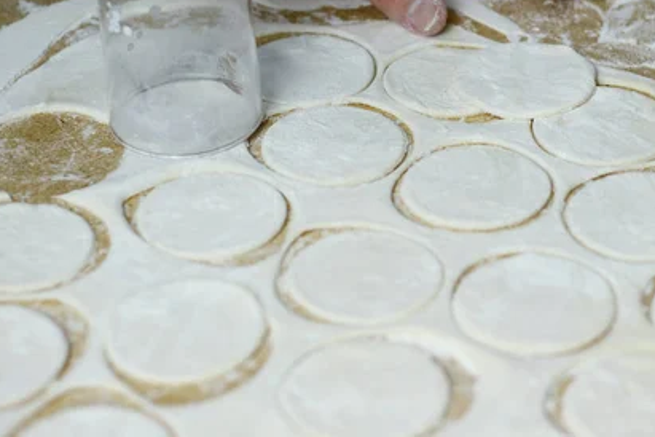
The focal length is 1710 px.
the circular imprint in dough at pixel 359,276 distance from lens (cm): 69.0
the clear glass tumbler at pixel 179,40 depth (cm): 78.7
